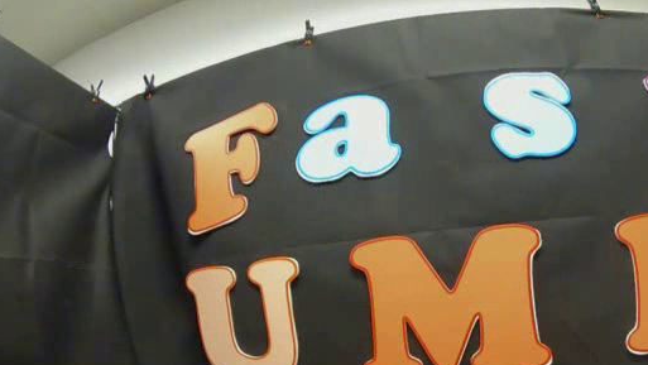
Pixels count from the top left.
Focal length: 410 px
Operator: Is the surface at [576, 71] nearer than 140 centimetres to the camera or not? Answer yes or no.
Robot: Yes
Operator: Is the surface at [394, 87] nearer than 60 centimetres to the camera or not? Answer yes or no.
Robot: No
Operator: Is the surface at [375, 193] nearer than 130 centimetres to the camera or not? Answer yes or no.
Robot: Yes
Operator: Is the surface at [249, 221] nearer than 200 centimetres to the camera or not? Answer yes or no.
Robot: Yes
